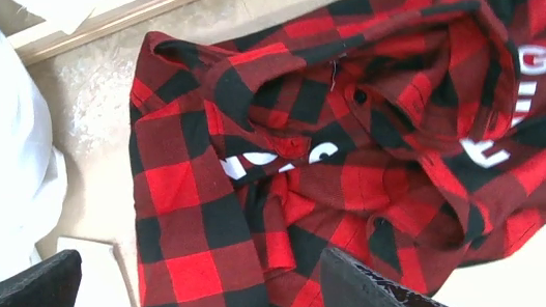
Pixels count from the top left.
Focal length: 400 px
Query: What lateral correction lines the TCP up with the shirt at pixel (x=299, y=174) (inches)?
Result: right 3.0
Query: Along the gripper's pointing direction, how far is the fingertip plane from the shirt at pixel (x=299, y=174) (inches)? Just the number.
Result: 6.2
